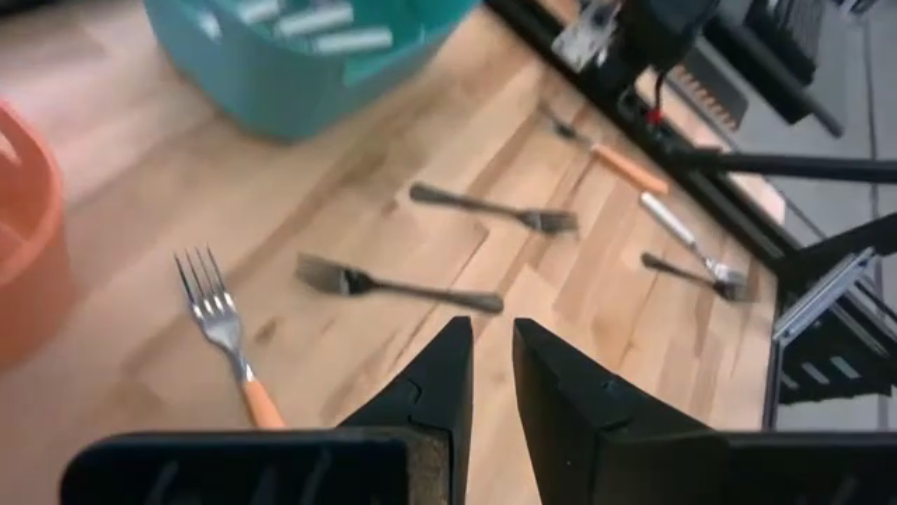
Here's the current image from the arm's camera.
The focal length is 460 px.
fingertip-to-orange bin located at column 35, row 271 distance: 18.6 centimetres
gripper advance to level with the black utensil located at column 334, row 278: 21.7 centimetres
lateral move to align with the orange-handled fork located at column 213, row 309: left by 16.7 centimetres
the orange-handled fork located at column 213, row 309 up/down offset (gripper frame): down by 7.8 centimetres
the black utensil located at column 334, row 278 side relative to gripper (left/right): left
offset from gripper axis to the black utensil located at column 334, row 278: left by 9.9 centimetres, down by 7.6 centimetres
